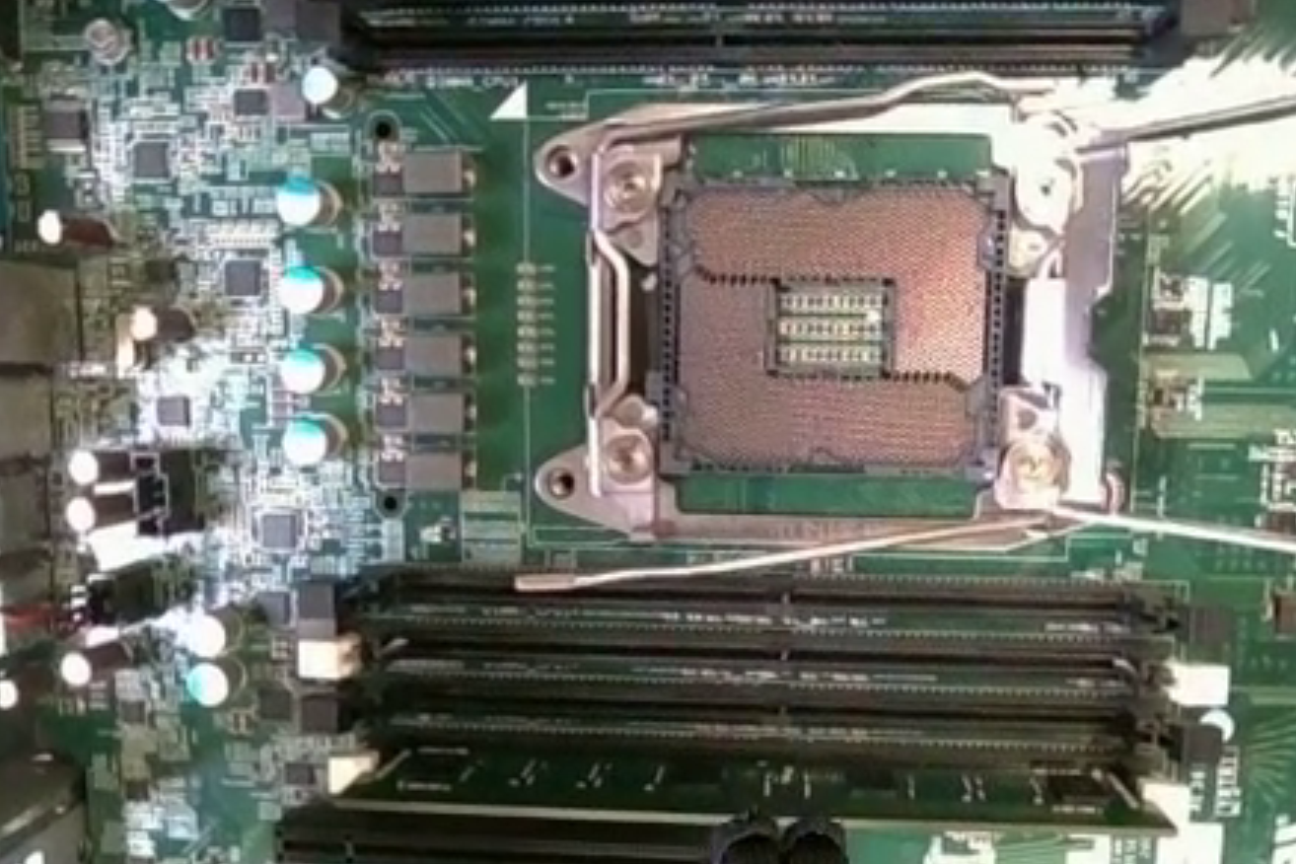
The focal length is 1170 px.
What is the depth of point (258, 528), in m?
0.216
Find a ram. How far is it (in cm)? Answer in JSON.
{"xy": [758, 773], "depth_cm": 20.9}
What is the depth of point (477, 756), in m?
0.209
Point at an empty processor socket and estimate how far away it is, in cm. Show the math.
Position in the image: (824, 332)
Endpoints: (667, 326), (995, 326)
Apparent size = 995 − 667 = 328 px
True size ≈ 5.6 cm
Distance = focal length × true size ÷ apparent size = 1170 × 5.6 ÷ 328 = 20.0 cm
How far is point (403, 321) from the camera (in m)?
0.208
